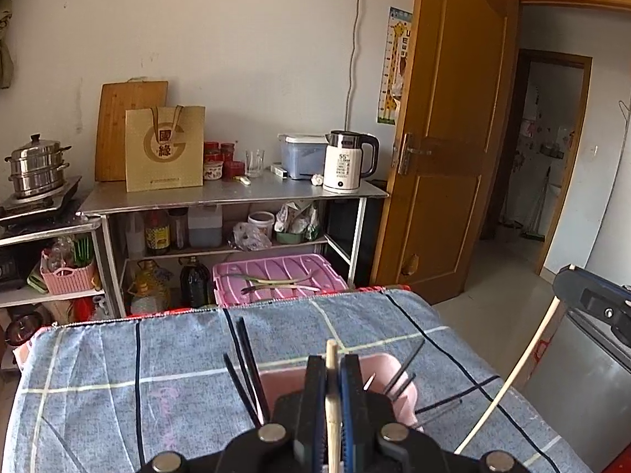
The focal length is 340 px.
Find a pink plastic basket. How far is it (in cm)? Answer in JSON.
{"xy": [308, 267], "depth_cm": 156.0}
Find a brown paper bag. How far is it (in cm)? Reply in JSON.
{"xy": [164, 137], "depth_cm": 107.5}
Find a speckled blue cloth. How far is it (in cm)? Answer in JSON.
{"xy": [72, 445], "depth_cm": 30.0}
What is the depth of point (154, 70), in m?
1.12
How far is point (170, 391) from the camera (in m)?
0.42
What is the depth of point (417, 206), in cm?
153.3
